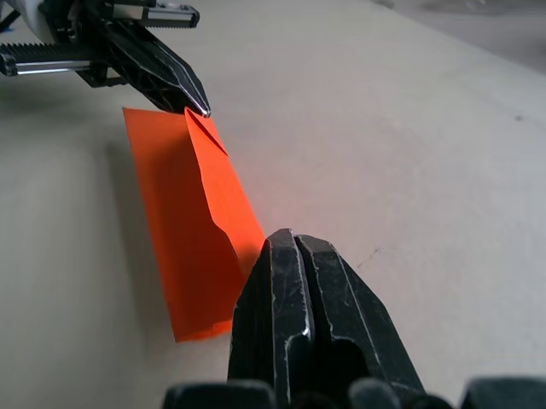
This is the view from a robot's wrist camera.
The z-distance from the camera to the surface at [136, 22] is 19.1 cm.
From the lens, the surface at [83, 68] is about 19.2 cm away.
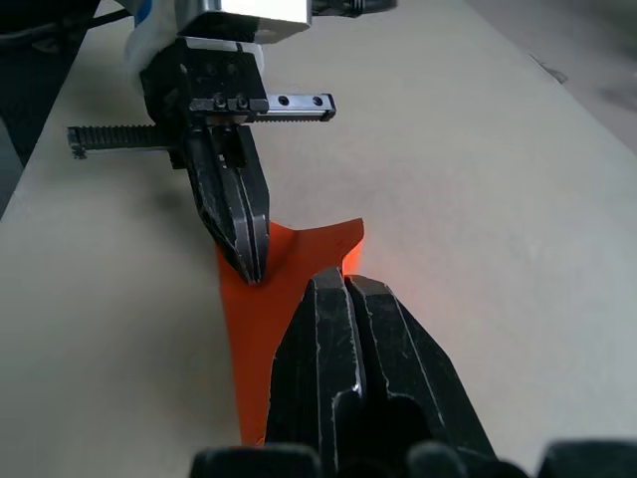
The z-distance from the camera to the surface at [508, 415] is 15.5 cm.
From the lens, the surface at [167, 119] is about 18.4 cm away.
